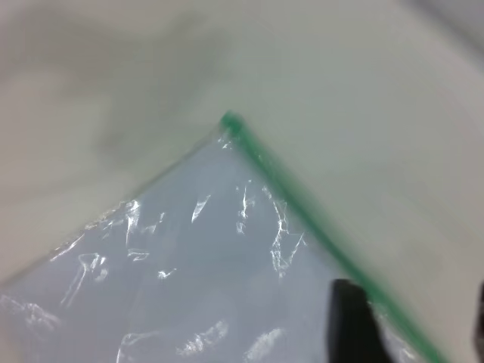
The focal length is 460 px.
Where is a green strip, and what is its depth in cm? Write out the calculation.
Pixel: (288, 187)
Edge pixels: (325, 247), (340, 234)
Span in pixels = √((340 − 325)² + (247 − 234)²) = 20 px
Real span ≈ 1.6 cm
Depth = focal length × real span ÷ span in pixels = 460 × 1.6 ÷ 20 = 36.8 cm
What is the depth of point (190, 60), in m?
0.43
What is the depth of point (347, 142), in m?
0.39
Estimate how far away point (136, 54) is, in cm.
44.1
